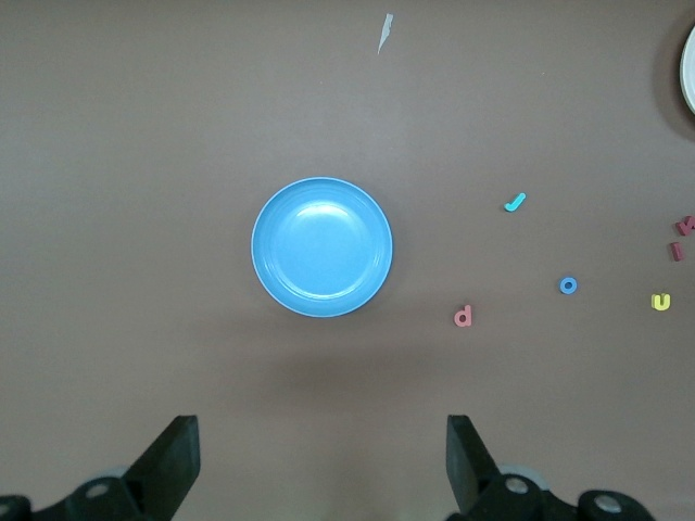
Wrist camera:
Input: The blue plate: how wide in meters?
Output: Approximately 0.197 m.
Input: What's the distance from my viewpoint to the blue plate in meters?
Output: Roughly 0.608 m from the viewpoint.
